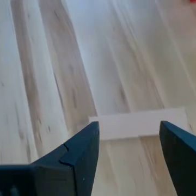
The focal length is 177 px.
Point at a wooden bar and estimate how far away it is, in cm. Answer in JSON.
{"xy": [138, 123], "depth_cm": 23.3}
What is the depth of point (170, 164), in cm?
8.9
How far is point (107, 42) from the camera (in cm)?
26.3
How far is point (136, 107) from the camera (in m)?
0.24
